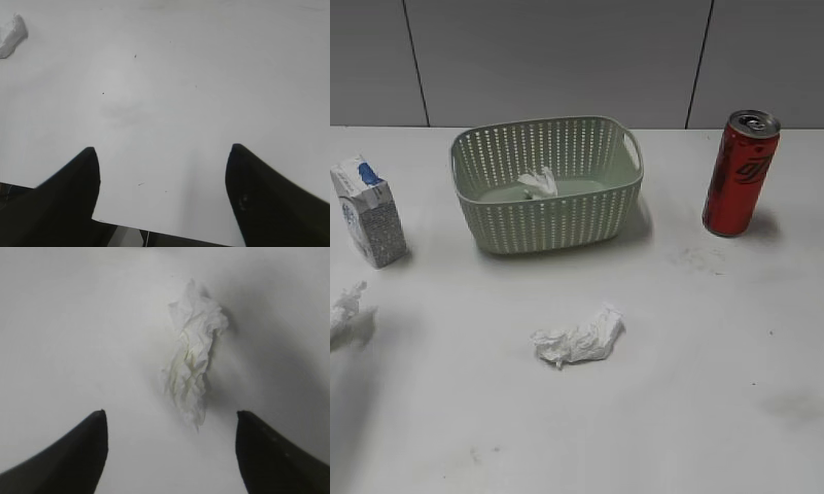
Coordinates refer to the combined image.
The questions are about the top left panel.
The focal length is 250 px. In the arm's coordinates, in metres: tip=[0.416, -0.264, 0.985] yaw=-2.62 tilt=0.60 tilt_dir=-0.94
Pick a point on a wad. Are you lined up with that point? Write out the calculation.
Wad: at (11, 35)
Spot straight below the gripper: (172, 160)
Gap right in the image ~ -0.202 m
Gap up in the image ~ 0.160 m
Image right, in the arm's axes = (cos(yaw), sin(yaw)) = (cos(-2.62), sin(-2.62)) = (-0.867, -0.498)
Image up, in the arm's axes = (-sin(yaw), cos(yaw)) = (0.498, -0.867)
Move = gap right * image right + gap up * image up = -0.202 * (-0.867, -0.498) + 0.160 * (0.498, -0.867) = (0.255, -0.038) m
Target = tip + move = (0.416, -0.264) + (0.255, -0.038) = (0.671, -0.302) m
Distance to move = sqrt(0.255**2 + (-0.038)**2) = 0.258 m
Lined up (within 0.02 m)? 0.258 >= 0.02, so no
